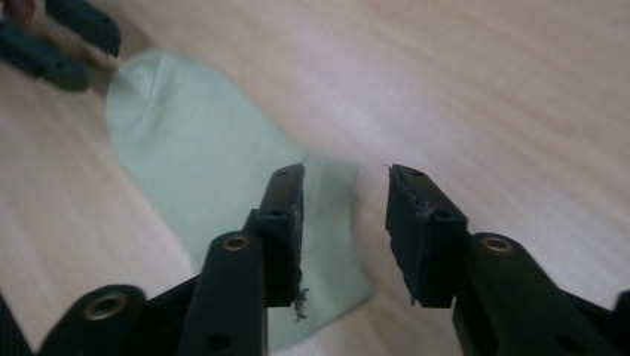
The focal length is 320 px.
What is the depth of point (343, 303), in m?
0.144
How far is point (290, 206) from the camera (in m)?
0.081
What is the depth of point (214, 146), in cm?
18.1
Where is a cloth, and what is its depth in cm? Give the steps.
Position in the image: (202, 147)
Edges: (182, 242), (289, 139)
Span in pixels = sqrt((289 - 182)**2 + (242 - 139)**2) = 149 px
True span ~ 7.7 cm
Distance = focal length * true span / span in pixels = 320 * 7.7 / 149 = 16.5 cm
